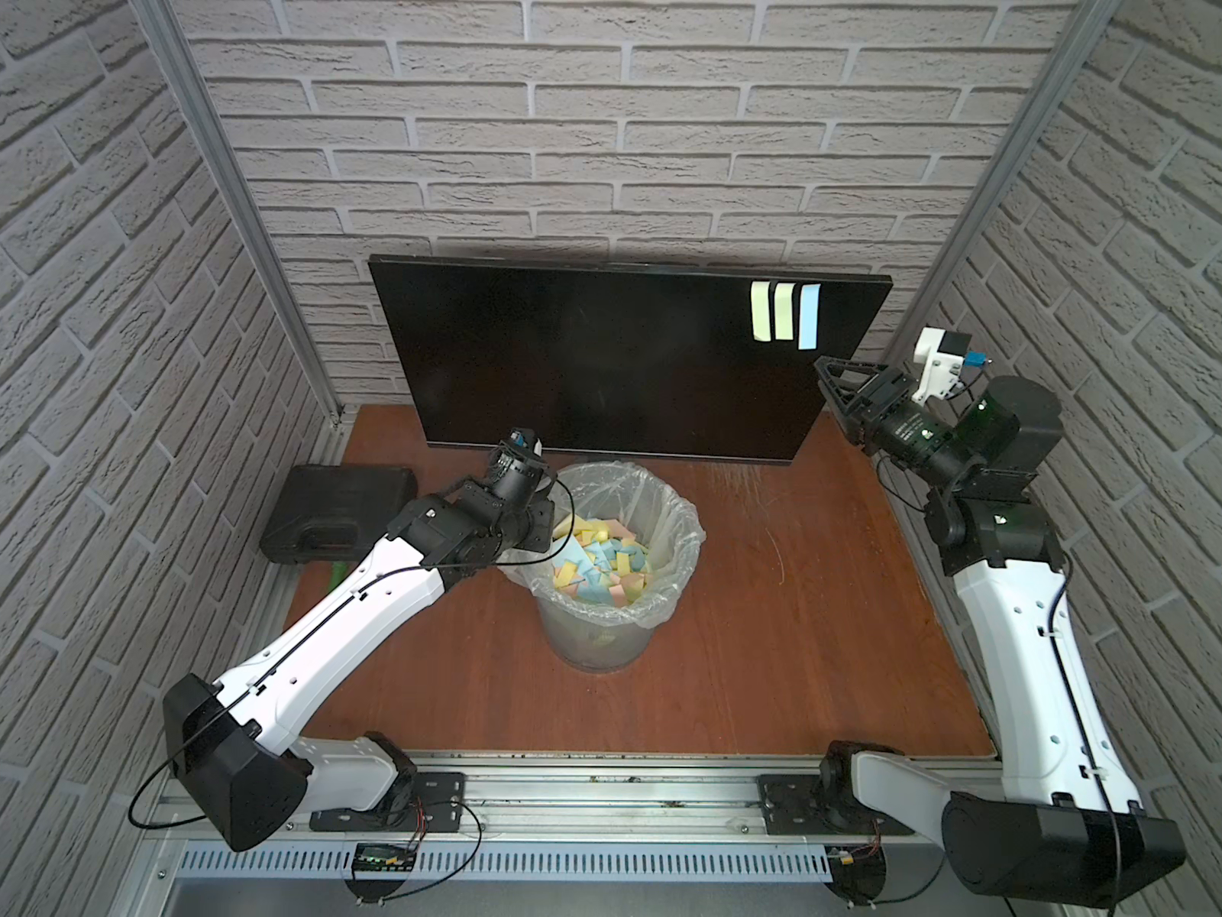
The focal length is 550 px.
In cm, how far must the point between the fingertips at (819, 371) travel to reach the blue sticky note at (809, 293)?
9.3
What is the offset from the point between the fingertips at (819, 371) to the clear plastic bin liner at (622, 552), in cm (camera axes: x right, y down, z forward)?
-20.6, 25.1, 25.4
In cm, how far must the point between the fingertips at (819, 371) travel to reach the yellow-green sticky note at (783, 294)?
10.0
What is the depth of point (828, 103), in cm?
79.7
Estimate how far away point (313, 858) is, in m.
0.72
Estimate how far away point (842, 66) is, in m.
0.76
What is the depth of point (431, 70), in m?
0.76
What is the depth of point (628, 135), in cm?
83.0
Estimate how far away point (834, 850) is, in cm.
73.4
